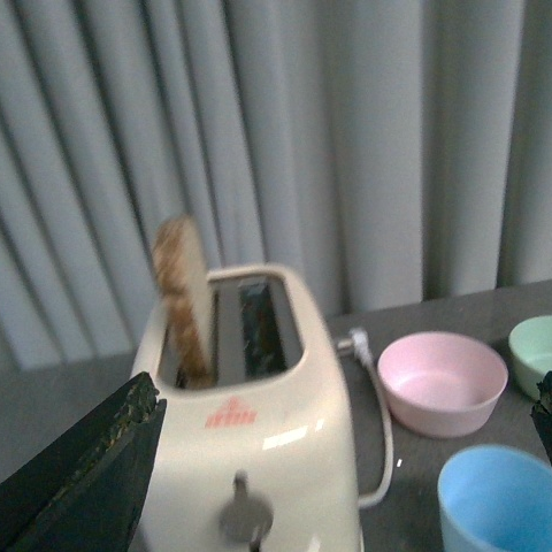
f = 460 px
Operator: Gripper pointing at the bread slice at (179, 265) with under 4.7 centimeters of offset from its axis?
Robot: No
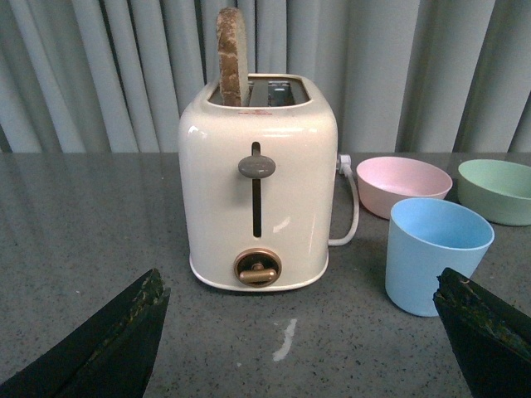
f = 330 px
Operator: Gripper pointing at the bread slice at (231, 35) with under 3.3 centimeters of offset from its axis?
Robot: No
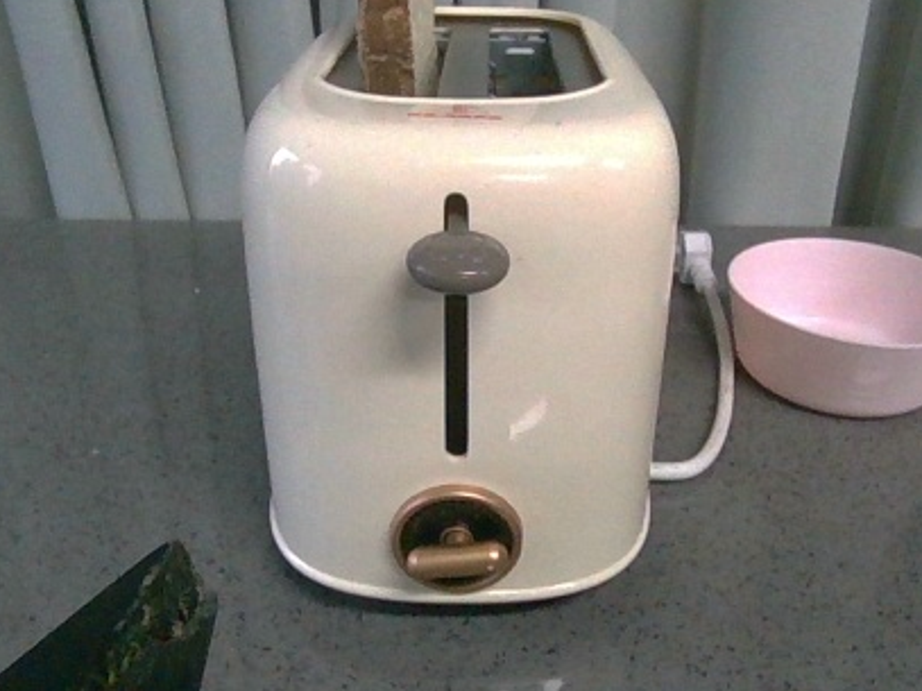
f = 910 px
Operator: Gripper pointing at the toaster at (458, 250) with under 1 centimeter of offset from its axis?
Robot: No
